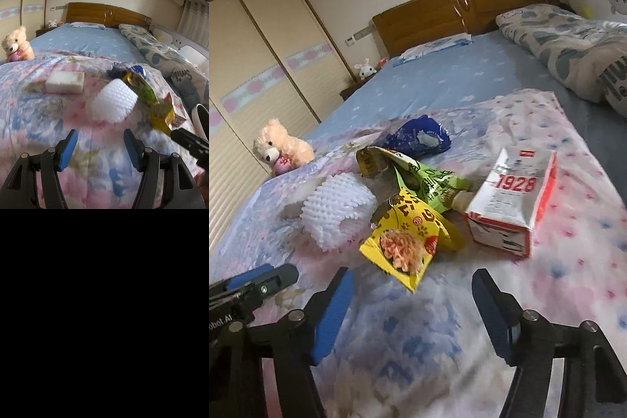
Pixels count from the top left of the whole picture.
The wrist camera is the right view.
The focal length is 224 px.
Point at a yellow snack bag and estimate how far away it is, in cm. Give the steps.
Location: (409, 239)
Opposite edges: (389, 273), (435, 211)
Apparent size = √((435 − 389)² + (273 − 211)²) = 77 px
Physical size ≈ 5.1 cm
Distance from the camera = focal length × physical size / apparent size = 224 × 5.1 / 77 = 14.8 cm
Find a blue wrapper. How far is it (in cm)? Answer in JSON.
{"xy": [417, 137], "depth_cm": 24.4}
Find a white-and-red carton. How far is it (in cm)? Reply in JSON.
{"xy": [511, 200], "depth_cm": 13.7}
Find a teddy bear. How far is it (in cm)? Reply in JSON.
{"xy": [281, 145], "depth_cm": 52.7}
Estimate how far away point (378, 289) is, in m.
0.171
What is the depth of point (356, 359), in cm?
13.3
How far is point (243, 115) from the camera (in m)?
1.171
